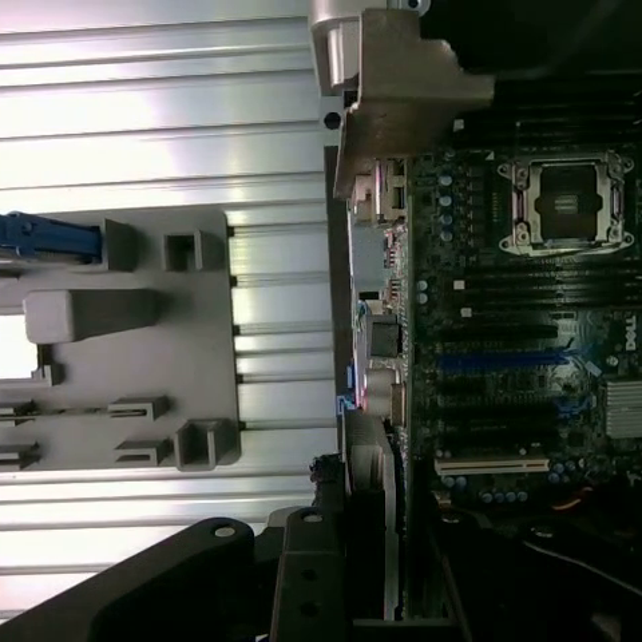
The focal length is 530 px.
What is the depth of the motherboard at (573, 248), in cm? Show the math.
Real size ≈ 29.4 cm
Edges: (571, 496), (575, 104)
Size in pixels = √((575 − 571)² + (496 − 104)²) = 392 px
Depth = focal length × real size ÷ size in pixels = 530 × 29.4 ÷ 392 = 39.8 cm
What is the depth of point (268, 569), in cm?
9.9
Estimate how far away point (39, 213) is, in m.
0.423
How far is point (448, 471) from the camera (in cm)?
40.3
